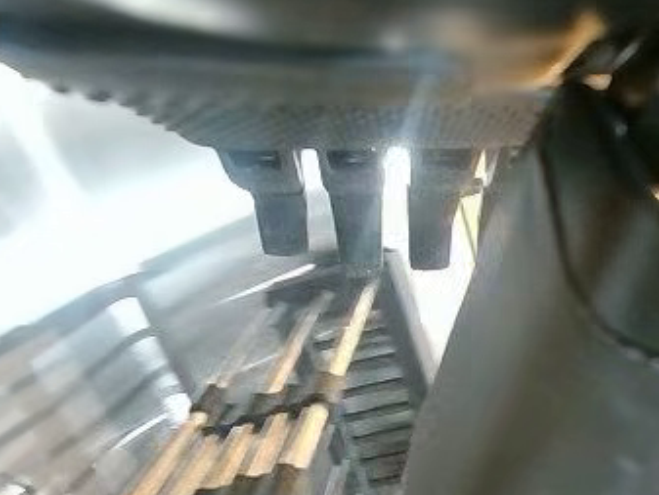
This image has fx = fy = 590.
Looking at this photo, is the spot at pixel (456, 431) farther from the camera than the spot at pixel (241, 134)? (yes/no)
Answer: No.
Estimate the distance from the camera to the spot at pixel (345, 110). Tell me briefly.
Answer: About 0.07 meters.
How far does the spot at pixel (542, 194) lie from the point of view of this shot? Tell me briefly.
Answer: Somewhere near 0.05 meters.
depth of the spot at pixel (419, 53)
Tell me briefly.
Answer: About 0.05 meters from the camera.
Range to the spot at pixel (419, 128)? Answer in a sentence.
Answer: The camera is 0.07 meters from the spot at pixel (419, 128).
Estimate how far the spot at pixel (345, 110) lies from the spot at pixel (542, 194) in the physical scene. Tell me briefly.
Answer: Estimated: 0.03 meters.
